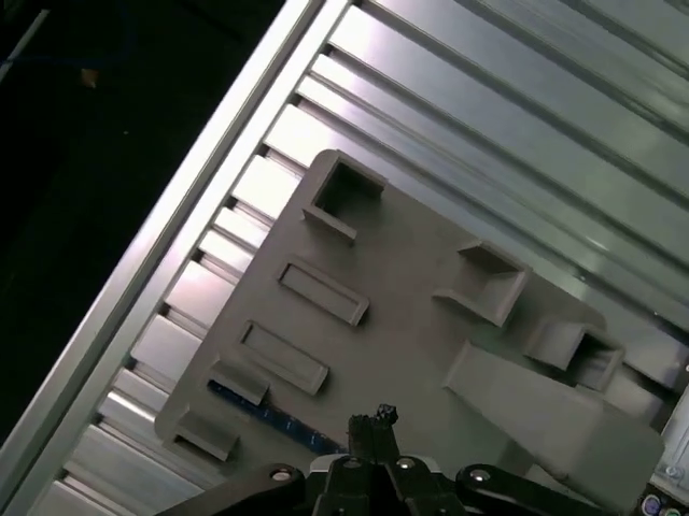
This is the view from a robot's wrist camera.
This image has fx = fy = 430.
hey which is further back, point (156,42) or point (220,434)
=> point (156,42)
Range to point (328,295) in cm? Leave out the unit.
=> 25.4
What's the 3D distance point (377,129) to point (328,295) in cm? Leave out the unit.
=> 11.3
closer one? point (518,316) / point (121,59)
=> point (518,316)
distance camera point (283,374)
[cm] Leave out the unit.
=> 25.0
